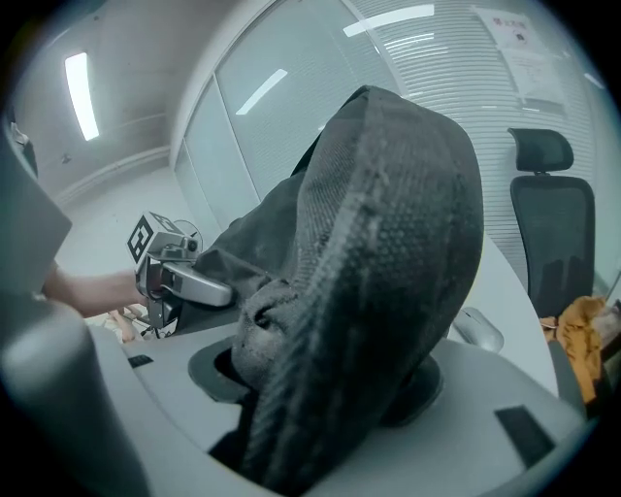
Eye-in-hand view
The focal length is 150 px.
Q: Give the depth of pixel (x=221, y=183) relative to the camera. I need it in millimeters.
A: around 1262 millimeters
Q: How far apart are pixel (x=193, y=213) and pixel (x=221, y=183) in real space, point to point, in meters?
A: around 1.505 meters
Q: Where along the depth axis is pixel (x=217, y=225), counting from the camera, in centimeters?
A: around 177.7 centimeters
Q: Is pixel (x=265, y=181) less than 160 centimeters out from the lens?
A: yep
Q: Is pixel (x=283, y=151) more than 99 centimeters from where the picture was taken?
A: nope
